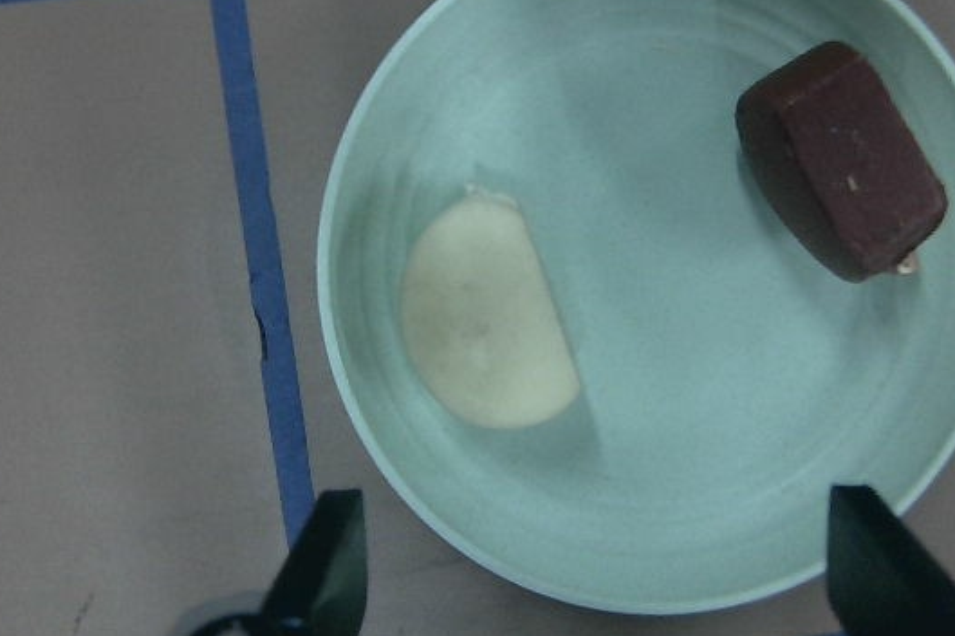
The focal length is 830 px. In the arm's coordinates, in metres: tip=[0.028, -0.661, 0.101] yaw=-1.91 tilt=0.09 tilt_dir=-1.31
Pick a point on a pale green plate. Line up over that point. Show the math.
Pale green plate: pixel (571, 80)
Where the gripper would land: (555, 417)
Offset right in the image ≈ 0.010 m
Offset up in the image ≈ 0.093 m
Image right, in the arm's axes = (cos(yaw), sin(yaw)) = (cos(-1.91), sin(-1.91)) = (-0.333, -0.943)
Image up, in the arm's axes = (-sin(yaw), cos(yaw)) = (0.943, -0.333)
Move = offset right · image right + offset up · image up = 0.010 · (-0.333, -0.943) + 0.093 · (0.943, -0.333) = (0.084, -0.040) m
New position = tip + move = (0.028, -0.661) + (0.084, -0.040) = (0.112, -0.701) m
Length of the move = √(0.084² + (-0.040)²) = 0.093 m
Already lined up (within 0.02 m)? 0.093 ≥ 0.02, so no
